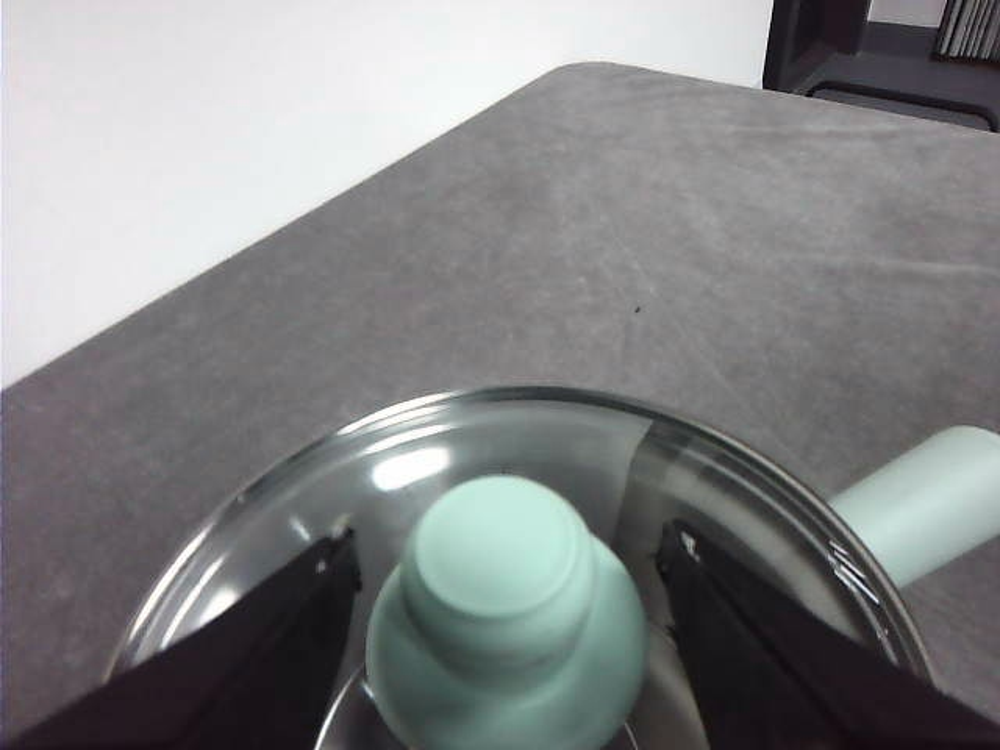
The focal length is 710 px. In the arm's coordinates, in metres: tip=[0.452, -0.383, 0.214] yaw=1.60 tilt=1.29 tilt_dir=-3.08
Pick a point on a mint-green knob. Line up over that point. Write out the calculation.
Mint-green knob: pixel (507, 617)
Where the gripper would land: (517, 546)
Error right in the picture ≈ 0.000 m
Error up in the picture ≈ -0.020 m
Picture right, in the arm's axes = (cos(yaw), sin(yaw)) = (cos(1.60), sin(1.60)) = (-0.029, 1.000)
Picture up, in the arm's axes = (-sin(yaw), cos(yaw)) = (-1.000, -0.029)
Move = error right × picture right + error up × picture up = 0.000 × (-0.029, 1.000) + (-0.020) × (-1.000, -0.029) = (0.020, 0.001) m
Goal = tip + move = (0.452, -0.383) + (0.020, 0.001) = (0.472, -0.382) m
Length of the move = √(0.020² + 0.001²) = 0.02002 m
Lined up before the move (within 0.02 m)? 0.02002 ≥ 0.02, so no
